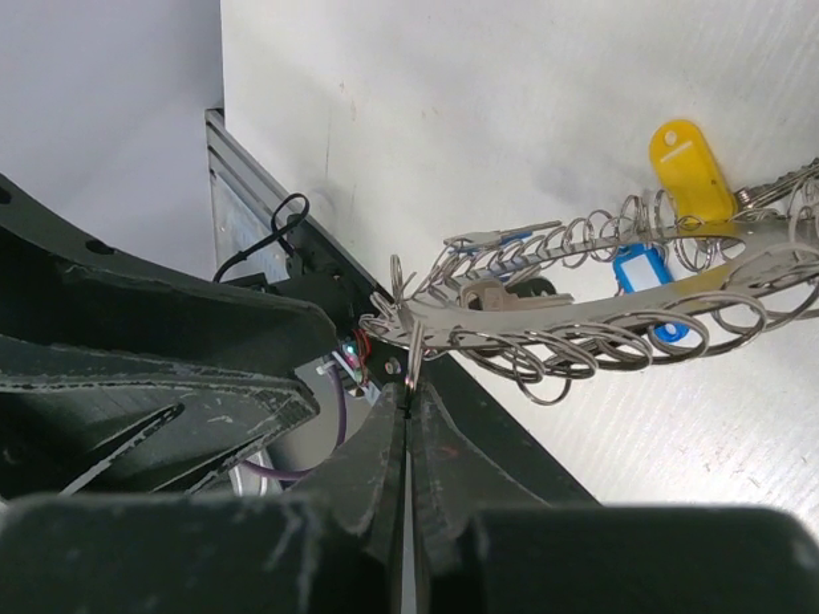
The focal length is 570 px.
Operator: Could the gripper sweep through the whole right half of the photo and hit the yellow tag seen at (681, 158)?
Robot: yes
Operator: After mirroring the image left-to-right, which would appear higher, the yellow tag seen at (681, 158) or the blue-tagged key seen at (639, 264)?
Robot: the yellow tag
